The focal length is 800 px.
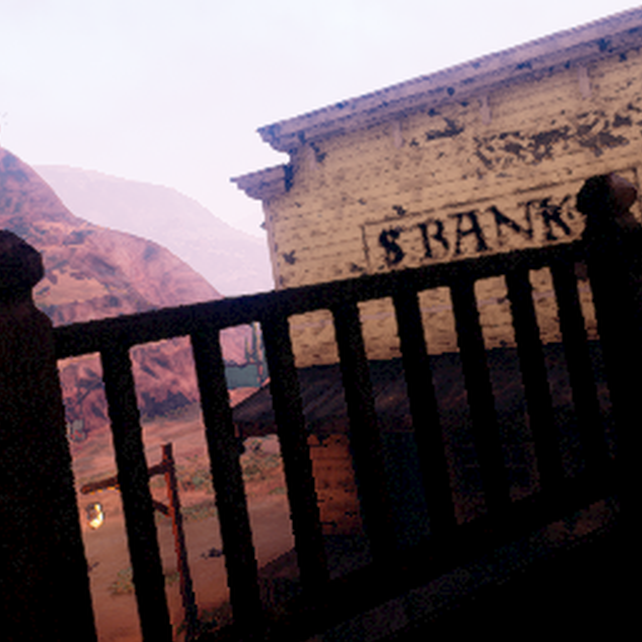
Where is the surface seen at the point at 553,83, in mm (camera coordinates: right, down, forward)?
(3654, -3731, 11981)

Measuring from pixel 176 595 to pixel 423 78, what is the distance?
450 inches

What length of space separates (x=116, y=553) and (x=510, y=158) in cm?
1425

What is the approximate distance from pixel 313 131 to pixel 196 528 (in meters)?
11.9

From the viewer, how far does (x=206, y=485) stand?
86.1 ft

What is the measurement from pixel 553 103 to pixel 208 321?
37.8 ft

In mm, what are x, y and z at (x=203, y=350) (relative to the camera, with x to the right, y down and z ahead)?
(-249, 56, 1771)

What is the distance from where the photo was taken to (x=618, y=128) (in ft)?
37.8

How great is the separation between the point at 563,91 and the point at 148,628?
38.7 ft

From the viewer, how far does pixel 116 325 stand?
165 cm

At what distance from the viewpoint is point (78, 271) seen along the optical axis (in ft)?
180

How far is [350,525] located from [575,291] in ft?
45.1

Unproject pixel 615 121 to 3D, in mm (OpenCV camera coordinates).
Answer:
(4443, -3021, 11519)

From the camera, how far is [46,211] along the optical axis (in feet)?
214

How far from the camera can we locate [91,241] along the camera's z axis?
200 feet

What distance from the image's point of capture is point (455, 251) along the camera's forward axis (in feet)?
44.1

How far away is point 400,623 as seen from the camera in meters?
12.9

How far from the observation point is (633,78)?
11266mm
